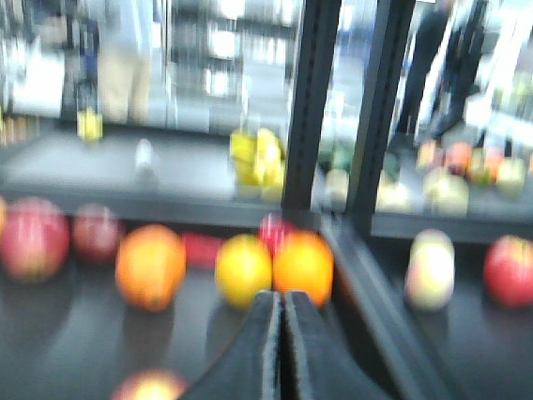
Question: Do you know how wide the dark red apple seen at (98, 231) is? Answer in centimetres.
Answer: 7.2 cm

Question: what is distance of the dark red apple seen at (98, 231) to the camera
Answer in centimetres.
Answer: About 72.6 cm.

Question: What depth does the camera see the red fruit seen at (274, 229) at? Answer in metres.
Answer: It's roughly 0.808 m from the lens.

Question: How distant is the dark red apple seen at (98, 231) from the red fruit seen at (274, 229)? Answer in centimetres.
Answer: Roughly 28.3 cm.

